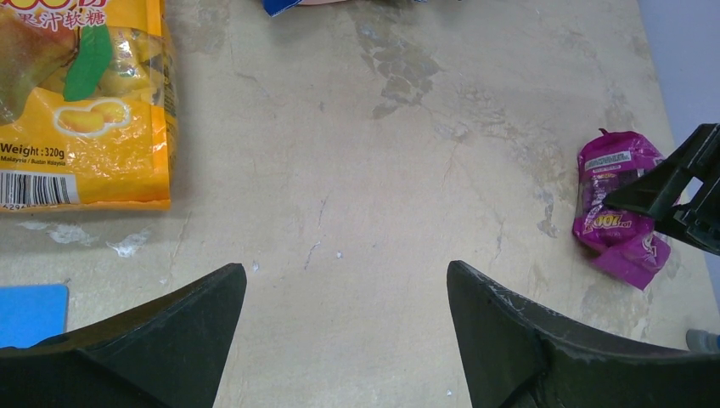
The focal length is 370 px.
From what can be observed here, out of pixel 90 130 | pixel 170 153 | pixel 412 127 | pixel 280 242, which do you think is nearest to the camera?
pixel 90 130

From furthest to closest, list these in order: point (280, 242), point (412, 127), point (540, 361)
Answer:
point (412, 127), point (280, 242), point (540, 361)

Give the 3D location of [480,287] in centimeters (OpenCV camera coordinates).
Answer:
(3.5, 2.4, 11.0)

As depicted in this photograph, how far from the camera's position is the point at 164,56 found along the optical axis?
239 millimetres

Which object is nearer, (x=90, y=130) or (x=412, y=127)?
(x=90, y=130)

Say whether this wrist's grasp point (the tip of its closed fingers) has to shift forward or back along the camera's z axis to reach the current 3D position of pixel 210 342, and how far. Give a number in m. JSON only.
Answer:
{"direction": "back", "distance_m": 0.036}

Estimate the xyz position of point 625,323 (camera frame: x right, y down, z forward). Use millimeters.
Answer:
(333, 148, 462)

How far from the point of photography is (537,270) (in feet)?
1.360

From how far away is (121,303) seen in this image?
0.798 ft

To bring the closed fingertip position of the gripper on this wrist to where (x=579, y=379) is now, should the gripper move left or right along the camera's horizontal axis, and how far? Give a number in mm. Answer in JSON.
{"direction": "right", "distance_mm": 42}

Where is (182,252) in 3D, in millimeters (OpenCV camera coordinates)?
(-134, 32, 265)

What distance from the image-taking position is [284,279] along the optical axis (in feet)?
0.960

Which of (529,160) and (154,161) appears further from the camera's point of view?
(529,160)

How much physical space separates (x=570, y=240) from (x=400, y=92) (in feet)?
0.919

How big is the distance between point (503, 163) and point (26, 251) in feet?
1.413

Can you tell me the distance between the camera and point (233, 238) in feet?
0.926

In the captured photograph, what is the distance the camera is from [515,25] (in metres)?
0.491

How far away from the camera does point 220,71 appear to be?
30.4 cm

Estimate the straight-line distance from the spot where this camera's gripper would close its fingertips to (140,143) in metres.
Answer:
0.150

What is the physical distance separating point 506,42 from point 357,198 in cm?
31.4

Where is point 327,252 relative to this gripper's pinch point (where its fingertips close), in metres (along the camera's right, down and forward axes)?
(-0.025, 0.014, 0.164)

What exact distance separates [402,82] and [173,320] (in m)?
0.347

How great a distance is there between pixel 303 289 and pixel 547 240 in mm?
299

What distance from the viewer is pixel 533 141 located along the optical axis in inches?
17.99

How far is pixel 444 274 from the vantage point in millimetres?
359

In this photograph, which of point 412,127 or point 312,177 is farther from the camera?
point 412,127

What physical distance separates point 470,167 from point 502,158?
5.2 cm
